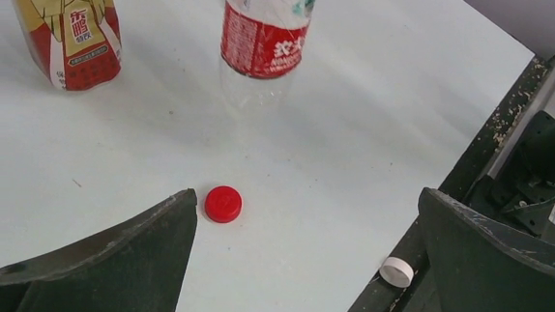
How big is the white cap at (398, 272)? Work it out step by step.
True size: about 3.0 cm
Opposite edges: (382, 264), (412, 280)
Size in pixels = sqrt((412 - 382)^2 + (280 - 264)^2) = 34 px
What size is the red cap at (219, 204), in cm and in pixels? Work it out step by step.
True size: about 3.1 cm
Opposite edges: (204, 204), (241, 204)
Size in pixels = 241 - 204 = 37 px
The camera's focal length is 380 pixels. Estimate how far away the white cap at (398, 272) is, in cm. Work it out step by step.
Distance = focal length * true size / size in pixels = 380 * 3.0 / 34 = 33.5 cm
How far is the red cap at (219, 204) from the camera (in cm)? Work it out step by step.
Distance = focal length * true size / size in pixels = 380 * 3.1 / 37 = 31.8 cm
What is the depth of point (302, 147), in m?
0.391
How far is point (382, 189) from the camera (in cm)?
39.1
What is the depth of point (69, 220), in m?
0.294
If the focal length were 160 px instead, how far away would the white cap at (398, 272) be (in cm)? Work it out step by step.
Distance = focal length * true size / size in pixels = 160 * 3.0 / 34 = 14.1 cm
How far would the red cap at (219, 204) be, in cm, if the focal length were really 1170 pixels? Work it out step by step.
Distance = focal length * true size / size in pixels = 1170 * 3.1 / 37 = 98.0 cm
